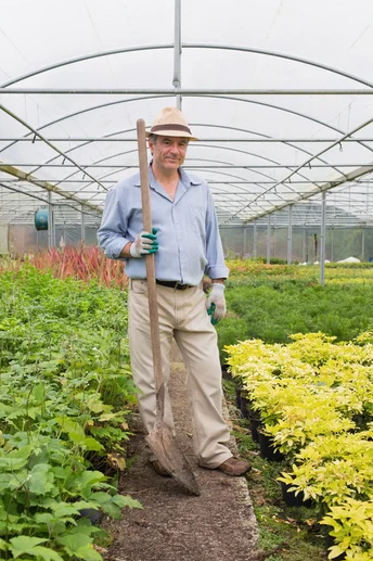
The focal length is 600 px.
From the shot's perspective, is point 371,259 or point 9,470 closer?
point 9,470

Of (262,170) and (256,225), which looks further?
(256,225)

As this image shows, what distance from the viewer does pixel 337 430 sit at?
9.07 ft

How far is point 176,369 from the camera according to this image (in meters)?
5.34

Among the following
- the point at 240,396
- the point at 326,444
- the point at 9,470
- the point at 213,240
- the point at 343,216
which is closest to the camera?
the point at 9,470

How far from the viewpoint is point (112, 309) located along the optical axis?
516cm

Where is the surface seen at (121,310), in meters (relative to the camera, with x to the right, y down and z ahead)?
(-0.59, 0.28, 5.49)

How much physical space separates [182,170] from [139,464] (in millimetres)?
1533

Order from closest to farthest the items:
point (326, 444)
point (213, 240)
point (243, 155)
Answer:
point (326, 444) < point (213, 240) < point (243, 155)

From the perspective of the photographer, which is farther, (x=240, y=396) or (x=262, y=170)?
(x=262, y=170)

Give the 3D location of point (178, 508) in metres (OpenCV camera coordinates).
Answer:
(-0.04, 0.99, 2.59)

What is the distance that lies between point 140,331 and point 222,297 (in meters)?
0.51

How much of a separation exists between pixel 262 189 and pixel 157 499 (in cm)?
1587

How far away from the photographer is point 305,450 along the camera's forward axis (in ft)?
8.46

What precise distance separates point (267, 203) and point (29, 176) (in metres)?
10.3

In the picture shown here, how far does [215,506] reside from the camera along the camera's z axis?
2.62 meters

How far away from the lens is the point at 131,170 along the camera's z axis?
15826 mm

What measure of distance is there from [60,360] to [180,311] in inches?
28.0

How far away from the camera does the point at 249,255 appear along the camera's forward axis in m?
30.2

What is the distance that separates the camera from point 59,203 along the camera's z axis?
1854 centimetres

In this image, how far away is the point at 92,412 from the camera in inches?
113

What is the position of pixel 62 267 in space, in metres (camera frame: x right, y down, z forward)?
(-1.69, -0.18, 8.11)

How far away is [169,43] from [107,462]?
5653 millimetres
